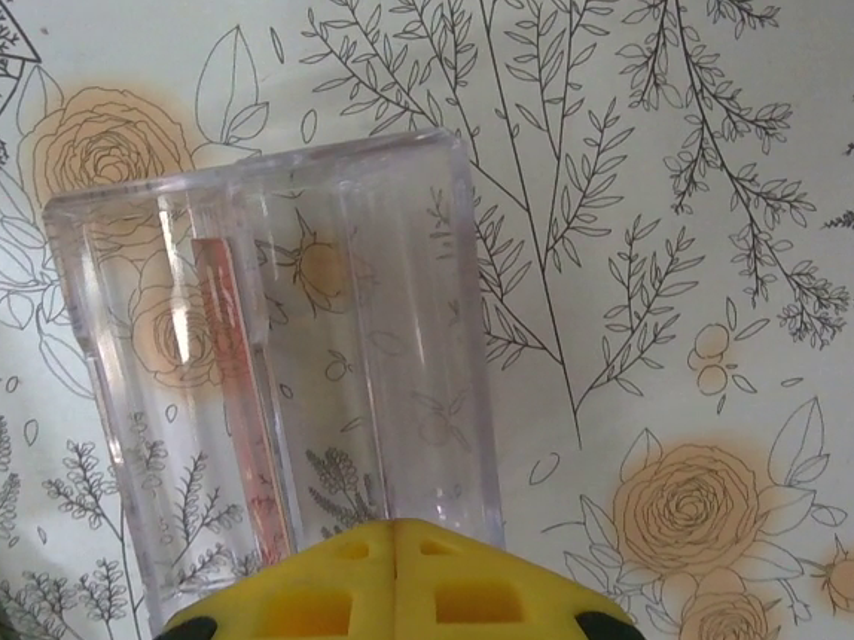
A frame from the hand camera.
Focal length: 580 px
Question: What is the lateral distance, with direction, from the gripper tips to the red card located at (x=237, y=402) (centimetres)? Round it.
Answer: Looks like 4cm left.

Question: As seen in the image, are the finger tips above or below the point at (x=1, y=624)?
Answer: The finger tips appear above the point at (x=1, y=624) in the image.

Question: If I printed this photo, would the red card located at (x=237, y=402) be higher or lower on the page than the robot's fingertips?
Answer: In the photo, the red card located at (x=237, y=402) appears higher than the robot's fingertips.

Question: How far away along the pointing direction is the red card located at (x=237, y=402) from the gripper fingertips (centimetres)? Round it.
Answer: 5cm more.

